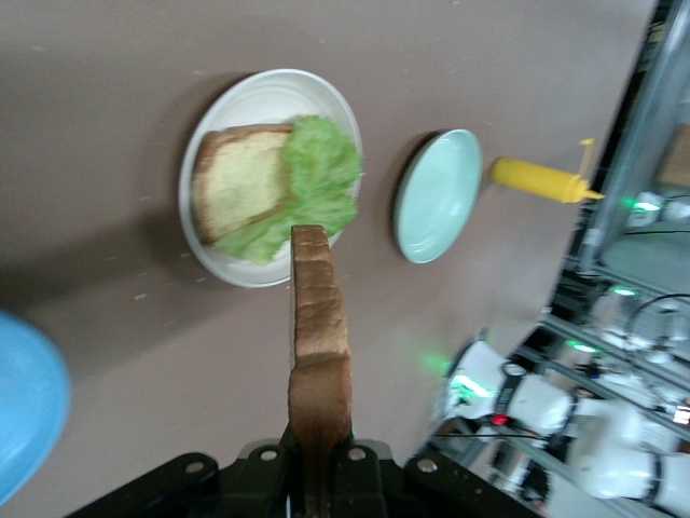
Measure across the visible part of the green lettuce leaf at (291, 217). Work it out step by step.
True span ≈ 15.4 cm
Opposite edges: (262, 263), (346, 135)
Span in the image = √((346 - 262)² + (263 - 135)²) = 153 px
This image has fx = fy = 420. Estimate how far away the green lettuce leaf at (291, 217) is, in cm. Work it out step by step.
Distance = focal length × true span / span in the image = 420 × 15.4 / 153 = 42.3 cm
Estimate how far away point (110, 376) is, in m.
0.356
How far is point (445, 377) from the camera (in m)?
1.035
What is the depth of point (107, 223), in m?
0.308
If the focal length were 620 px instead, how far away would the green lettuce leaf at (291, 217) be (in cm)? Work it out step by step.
Distance = focal length × true span / span in the image = 620 × 15.4 / 153 = 62.4 cm
